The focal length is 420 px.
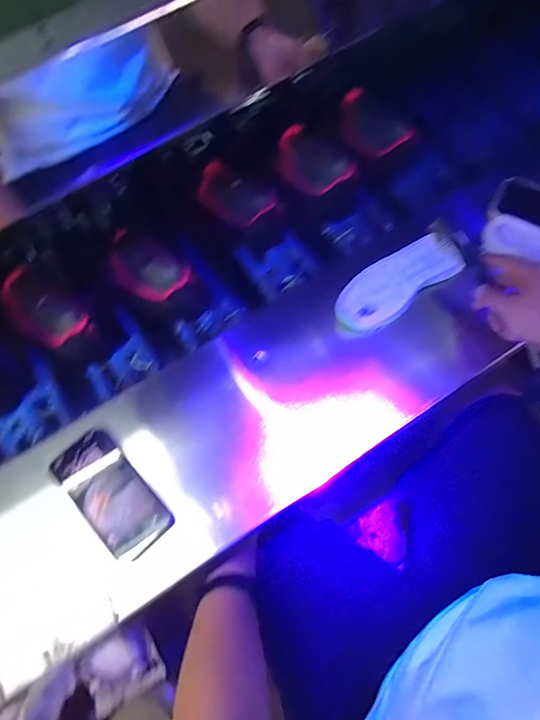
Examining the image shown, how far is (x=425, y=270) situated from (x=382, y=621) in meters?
0.514

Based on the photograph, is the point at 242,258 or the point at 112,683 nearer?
the point at 112,683

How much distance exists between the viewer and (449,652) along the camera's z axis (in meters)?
0.348

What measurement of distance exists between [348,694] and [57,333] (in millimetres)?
640

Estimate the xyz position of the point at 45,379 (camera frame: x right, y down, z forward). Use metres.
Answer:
(-0.329, 0.032, 0.648)

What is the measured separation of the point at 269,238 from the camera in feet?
2.219

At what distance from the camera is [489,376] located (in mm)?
741

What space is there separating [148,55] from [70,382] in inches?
25.08

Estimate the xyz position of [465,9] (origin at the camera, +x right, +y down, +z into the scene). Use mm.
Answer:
(409, -722, 906)

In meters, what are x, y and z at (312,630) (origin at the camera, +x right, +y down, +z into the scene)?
(0.065, 0.405, 0.602)

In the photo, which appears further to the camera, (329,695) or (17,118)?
(17,118)

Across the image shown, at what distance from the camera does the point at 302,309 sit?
2.488 feet

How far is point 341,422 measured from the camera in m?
0.685

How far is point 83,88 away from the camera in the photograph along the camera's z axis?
0.796m

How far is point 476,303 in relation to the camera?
53.1cm

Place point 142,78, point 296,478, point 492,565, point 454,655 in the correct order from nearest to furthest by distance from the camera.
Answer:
1. point 454,655
2. point 492,565
3. point 296,478
4. point 142,78

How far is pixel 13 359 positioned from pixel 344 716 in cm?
69.4

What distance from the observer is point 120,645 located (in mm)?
478

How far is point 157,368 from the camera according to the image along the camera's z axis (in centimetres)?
63.5

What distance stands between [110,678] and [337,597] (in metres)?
0.322

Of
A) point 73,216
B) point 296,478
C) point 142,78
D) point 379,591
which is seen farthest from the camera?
point 142,78

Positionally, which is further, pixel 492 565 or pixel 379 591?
pixel 379 591

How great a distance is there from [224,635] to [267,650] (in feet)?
0.689
